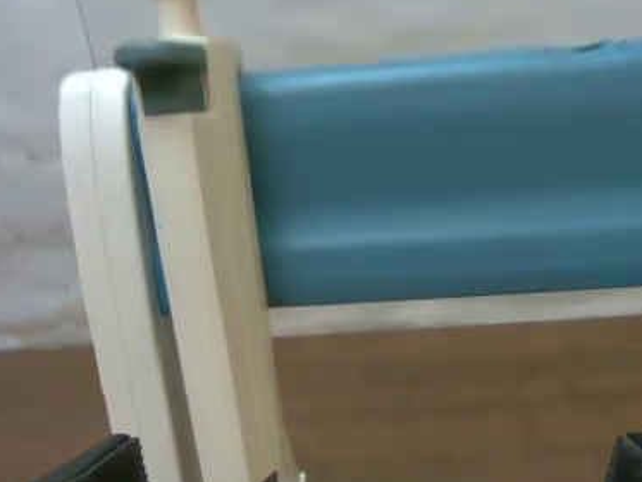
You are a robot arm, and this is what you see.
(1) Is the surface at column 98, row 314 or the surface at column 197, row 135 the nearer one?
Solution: surface at column 197, row 135
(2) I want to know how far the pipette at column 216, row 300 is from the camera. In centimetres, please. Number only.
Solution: 14.6
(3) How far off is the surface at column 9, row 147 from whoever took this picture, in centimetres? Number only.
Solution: 48.3
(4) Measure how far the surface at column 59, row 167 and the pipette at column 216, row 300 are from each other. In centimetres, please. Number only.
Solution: 39.3
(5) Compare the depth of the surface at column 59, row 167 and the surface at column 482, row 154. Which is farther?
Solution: surface at column 59, row 167
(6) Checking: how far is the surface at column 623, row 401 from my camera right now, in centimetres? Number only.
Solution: 37.7
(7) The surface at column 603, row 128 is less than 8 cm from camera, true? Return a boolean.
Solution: false
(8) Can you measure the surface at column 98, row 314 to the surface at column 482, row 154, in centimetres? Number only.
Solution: 11.8
